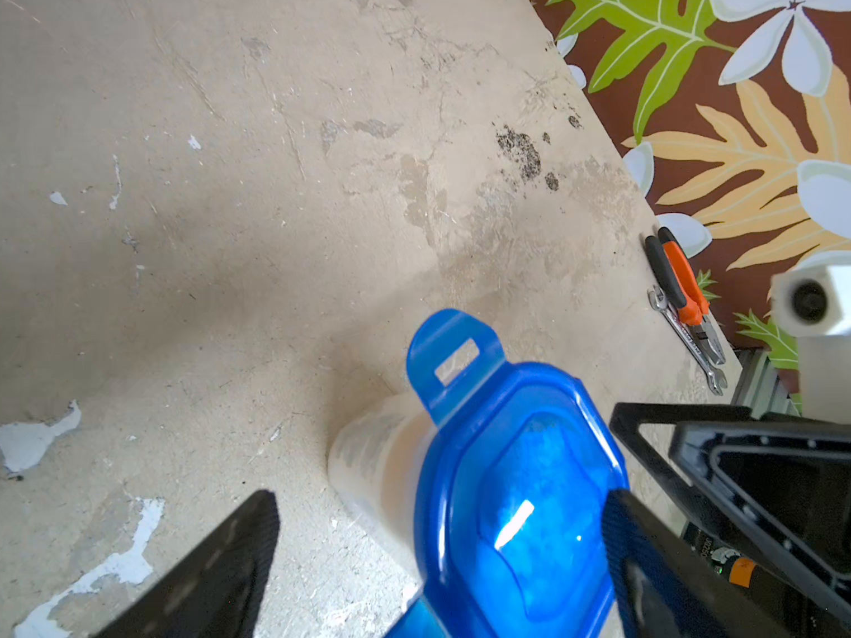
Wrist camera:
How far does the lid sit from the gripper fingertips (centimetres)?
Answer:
about 3.4 centimetres
